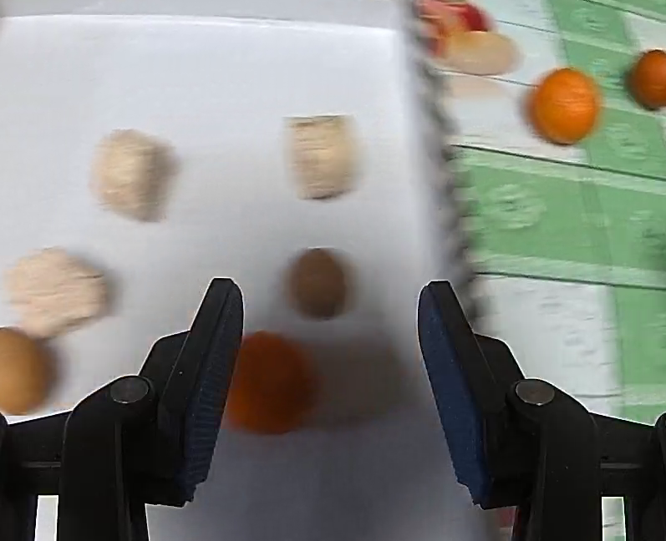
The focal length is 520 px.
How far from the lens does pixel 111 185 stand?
160 millimetres

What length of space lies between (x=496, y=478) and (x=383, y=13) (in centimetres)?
22.1

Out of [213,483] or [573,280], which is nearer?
[213,483]

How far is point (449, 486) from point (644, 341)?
0.096 metres

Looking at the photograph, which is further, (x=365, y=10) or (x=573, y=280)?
(x=365, y=10)

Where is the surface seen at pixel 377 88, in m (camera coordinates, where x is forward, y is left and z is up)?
(0.219, -0.020, 0.081)

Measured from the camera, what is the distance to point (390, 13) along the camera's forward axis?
0.227m

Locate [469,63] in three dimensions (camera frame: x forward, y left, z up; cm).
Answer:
(23.6, -6.9, 10.2)

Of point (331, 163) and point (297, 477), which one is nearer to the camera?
point (297, 477)

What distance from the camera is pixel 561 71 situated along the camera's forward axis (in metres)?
0.199

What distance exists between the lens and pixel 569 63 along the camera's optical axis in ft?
0.790

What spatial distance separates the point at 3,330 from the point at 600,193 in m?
0.238

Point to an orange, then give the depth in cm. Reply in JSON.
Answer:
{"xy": [270, 381], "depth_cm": 14.1}

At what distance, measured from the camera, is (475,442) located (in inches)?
3.07

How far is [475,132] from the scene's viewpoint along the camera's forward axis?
21.7 centimetres

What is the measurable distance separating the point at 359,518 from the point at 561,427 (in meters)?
0.092

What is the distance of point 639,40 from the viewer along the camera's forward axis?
256mm

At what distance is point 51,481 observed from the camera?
0.071 metres
